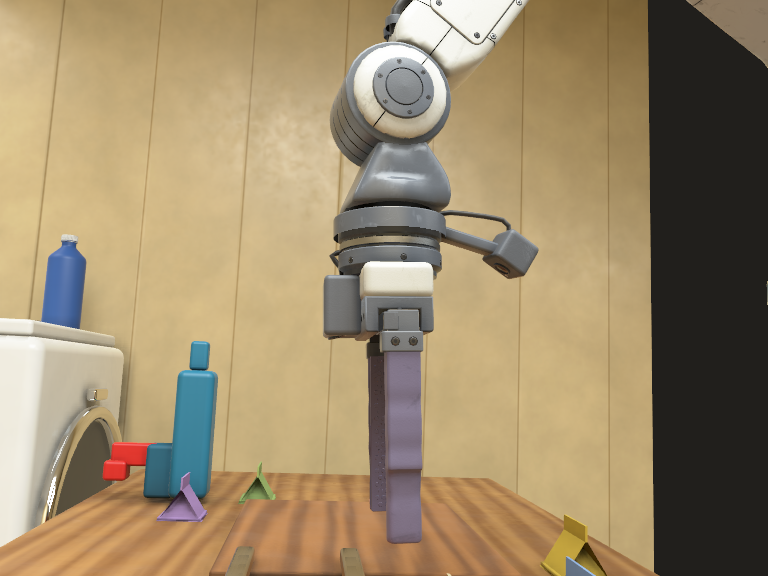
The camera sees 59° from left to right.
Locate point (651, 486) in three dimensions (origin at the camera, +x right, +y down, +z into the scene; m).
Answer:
(0.853, 0.633, 2.154)

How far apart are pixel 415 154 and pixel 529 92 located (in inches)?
79.54

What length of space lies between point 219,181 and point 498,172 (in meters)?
0.903

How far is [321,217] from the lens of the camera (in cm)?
214.8

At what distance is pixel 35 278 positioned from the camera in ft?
6.657

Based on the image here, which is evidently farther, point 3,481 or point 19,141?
point 19,141

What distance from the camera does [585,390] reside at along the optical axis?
7.121 ft

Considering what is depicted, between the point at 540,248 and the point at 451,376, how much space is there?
0.514m

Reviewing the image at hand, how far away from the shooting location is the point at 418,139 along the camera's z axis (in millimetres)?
406

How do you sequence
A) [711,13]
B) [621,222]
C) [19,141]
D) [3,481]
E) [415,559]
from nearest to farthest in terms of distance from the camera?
[711,13]
[415,559]
[3,481]
[19,141]
[621,222]

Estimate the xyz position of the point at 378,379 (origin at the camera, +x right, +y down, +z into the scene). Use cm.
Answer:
(-0.4, 6.1, 44.8)

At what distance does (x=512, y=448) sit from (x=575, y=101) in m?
1.176

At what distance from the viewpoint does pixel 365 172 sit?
39.7cm

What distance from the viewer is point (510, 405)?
2.138 meters

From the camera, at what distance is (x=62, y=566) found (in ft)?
1.944

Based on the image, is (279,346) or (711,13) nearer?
(711,13)

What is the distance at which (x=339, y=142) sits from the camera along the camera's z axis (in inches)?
17.28

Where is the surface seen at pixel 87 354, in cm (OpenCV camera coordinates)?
(-72.6, 16.3, 165.6)

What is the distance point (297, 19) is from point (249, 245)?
2.528 ft

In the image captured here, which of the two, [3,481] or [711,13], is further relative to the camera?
[3,481]

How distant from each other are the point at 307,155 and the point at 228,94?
12.57 inches

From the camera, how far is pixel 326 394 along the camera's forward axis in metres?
2.079

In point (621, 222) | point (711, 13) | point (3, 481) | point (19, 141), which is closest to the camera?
point (711, 13)
